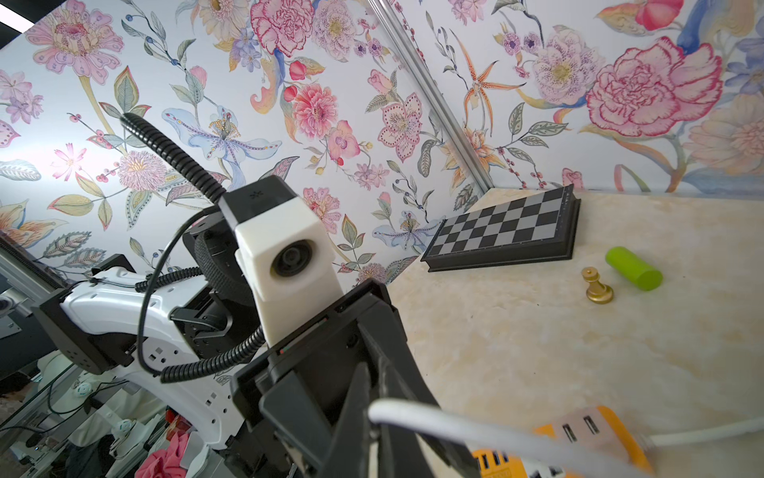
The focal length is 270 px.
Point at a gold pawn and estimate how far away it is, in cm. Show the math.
Pixel: (598, 292)
Edge pixels: (582, 271), (607, 302)
Span in pixels = sqrt((607 - 582)^2 + (302 - 271)^2) = 40 px
Physical span: about 5.0 cm
Depth = focal length * physical span / span in pixels = 270 * 5.0 / 40 = 33.8 cm
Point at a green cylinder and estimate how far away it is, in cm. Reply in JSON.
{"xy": [624, 261], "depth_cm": 35.1}
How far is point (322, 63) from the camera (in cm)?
70.2
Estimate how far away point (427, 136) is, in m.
0.806
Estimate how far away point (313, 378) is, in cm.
13.2
